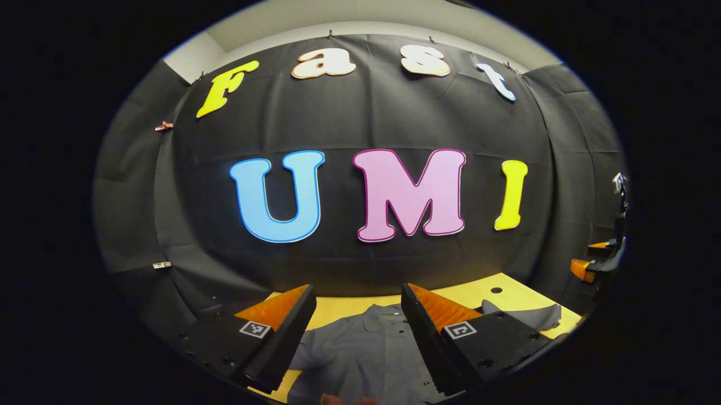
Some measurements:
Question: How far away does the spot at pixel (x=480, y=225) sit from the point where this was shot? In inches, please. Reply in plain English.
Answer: About 20.5 inches from the camera.

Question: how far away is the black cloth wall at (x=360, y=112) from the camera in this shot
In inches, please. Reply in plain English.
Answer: Estimated at 18.7 inches.

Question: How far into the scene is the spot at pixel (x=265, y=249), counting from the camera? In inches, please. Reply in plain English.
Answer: Maybe 21.7 inches.

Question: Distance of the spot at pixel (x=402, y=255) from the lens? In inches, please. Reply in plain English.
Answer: Maybe 22.0 inches.

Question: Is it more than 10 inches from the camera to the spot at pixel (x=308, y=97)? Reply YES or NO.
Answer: YES.

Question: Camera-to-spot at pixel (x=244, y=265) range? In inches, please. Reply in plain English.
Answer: It's 22.9 inches away.

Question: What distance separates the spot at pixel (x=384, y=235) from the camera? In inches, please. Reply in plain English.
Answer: Estimated at 21.2 inches.

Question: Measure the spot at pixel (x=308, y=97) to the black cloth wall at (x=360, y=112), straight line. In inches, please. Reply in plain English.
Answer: I'd say 7.3 inches.

